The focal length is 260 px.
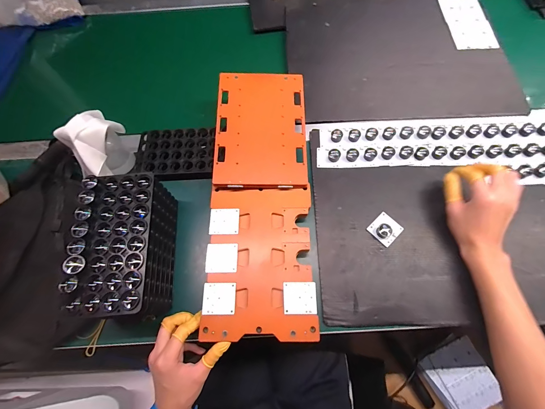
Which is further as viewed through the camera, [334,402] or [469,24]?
[469,24]

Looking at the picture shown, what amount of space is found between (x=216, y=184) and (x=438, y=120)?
0.45 meters

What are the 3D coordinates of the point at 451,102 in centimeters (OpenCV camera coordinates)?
(36.6, -20.8, 53.8)

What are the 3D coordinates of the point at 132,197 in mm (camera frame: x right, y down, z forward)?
(-202, -11, 379)

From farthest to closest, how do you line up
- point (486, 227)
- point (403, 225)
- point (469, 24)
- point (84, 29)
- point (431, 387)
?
point (431, 387), point (84, 29), point (469, 24), point (403, 225), point (486, 227)

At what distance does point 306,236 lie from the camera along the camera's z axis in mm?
422

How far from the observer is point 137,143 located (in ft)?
1.68

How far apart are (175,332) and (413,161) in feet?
1.62

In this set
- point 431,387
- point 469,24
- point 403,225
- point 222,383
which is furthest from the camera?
point 431,387

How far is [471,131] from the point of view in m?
0.50

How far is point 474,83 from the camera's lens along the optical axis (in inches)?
21.70

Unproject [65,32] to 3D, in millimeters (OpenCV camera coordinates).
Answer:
(-552, -457, 699)

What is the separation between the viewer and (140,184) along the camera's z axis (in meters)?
0.39

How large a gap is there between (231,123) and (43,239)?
0.36 meters

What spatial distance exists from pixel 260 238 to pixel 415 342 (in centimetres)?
76.7

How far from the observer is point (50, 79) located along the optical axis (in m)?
0.76

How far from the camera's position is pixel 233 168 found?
1.460 ft

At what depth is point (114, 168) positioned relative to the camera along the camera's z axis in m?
0.48

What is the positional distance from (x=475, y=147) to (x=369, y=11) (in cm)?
43.3

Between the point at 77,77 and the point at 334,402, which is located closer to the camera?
the point at 334,402

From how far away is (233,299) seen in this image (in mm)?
388

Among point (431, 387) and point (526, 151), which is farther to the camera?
point (431, 387)

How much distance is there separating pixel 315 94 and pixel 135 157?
383 millimetres
